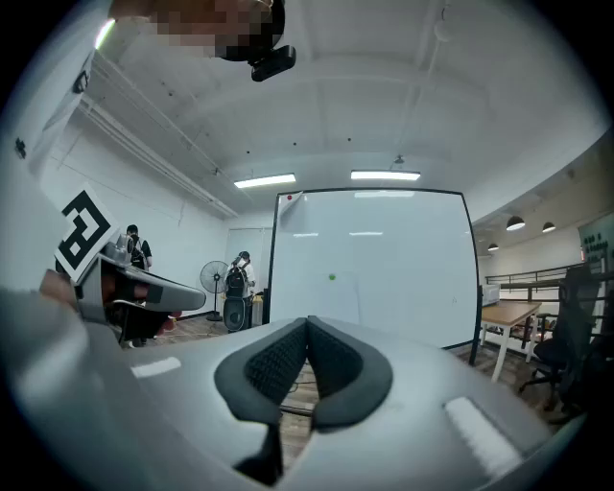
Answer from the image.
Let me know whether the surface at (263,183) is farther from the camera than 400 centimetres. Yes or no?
no
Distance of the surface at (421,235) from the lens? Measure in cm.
61.5
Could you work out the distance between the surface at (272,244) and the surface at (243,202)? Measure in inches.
138.6
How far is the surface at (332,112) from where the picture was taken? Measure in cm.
182.4
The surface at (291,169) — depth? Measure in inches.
122.7
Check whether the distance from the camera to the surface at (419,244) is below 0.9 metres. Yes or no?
yes
